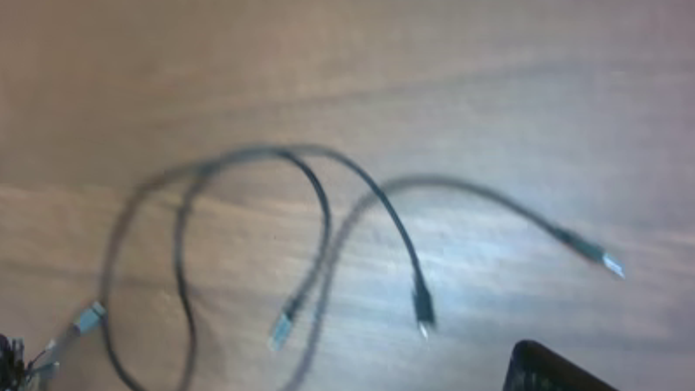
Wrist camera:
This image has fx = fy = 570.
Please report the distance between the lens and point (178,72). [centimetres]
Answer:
about 50 centimetres
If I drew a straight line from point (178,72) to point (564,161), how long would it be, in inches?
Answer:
about 13 inches
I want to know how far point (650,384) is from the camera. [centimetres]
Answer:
about 39 centimetres
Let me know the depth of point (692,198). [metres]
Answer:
about 0.41 metres
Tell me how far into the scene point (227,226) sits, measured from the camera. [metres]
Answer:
about 0.46 metres
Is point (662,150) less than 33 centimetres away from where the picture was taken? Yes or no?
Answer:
no
